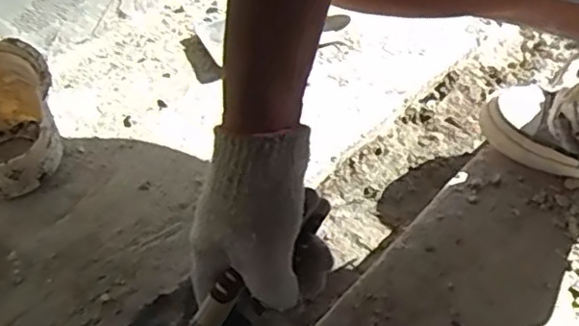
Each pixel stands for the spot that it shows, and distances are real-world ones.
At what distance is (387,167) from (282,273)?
12.05 inches

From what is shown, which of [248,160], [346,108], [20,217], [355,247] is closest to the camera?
[248,160]

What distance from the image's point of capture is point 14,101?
0.554 m

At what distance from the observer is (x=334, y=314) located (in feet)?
1.581

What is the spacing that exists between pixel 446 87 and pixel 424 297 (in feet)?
0.907

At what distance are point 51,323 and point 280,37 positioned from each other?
0.941 feet

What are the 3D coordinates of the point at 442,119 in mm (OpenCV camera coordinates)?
(167, -47, 679)

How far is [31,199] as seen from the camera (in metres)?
0.525

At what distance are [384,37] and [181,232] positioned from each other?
335 mm

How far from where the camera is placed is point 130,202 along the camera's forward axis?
53.2 cm

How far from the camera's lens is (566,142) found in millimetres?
561

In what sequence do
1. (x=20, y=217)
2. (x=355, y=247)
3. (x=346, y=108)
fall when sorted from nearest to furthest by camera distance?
1. (x=20, y=217)
2. (x=355, y=247)
3. (x=346, y=108)

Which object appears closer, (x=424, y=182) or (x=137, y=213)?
(x=137, y=213)

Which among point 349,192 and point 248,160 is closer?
point 248,160

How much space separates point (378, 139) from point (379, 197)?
6.4 cm

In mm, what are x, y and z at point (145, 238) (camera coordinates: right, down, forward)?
(-123, 64, 515)

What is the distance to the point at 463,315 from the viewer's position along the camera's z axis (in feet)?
1.618

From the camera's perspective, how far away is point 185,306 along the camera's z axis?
0.503m

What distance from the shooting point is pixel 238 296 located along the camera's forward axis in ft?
1.225

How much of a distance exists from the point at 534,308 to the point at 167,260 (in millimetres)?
300

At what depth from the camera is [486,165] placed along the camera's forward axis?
1.929 feet

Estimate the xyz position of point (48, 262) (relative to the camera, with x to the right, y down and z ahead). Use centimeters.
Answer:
(-19.8, 8.1, 49.2)

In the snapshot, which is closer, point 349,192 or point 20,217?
point 20,217
